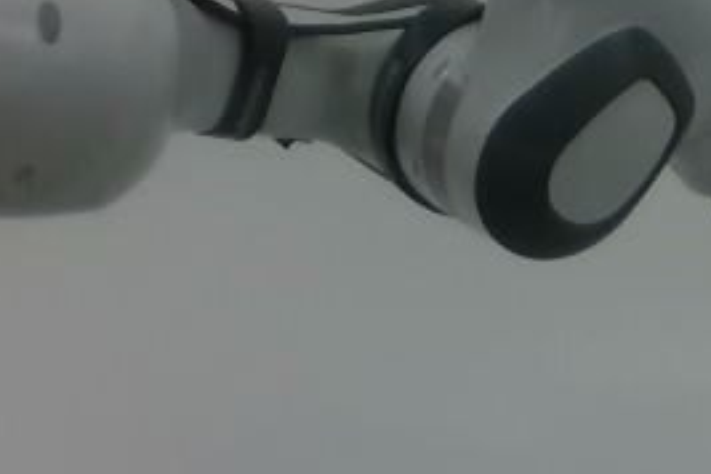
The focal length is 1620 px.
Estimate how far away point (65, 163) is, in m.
0.56
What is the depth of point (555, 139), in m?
0.68
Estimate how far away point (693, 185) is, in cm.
79.6
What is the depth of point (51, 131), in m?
0.56
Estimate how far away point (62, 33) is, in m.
0.55
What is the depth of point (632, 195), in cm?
71.0
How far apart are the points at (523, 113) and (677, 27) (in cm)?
8.3
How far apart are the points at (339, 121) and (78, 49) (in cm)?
22.0
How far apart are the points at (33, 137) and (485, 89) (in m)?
0.20
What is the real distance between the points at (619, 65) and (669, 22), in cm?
3.5
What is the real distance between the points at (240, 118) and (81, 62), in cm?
17.4
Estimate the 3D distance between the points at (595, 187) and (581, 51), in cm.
5.9
